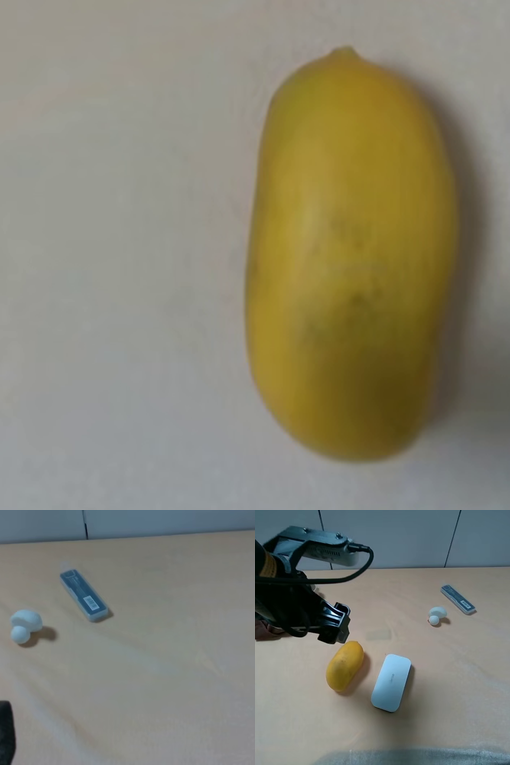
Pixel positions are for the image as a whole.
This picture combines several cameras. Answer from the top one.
Along its longest axis, the mango at column 350, row 255 measures 11.8 cm.
The mango at column 350, row 255 measures 6.2 cm across.
The camera sees the mango at column 350, row 255 at a depth of 19.3 cm.
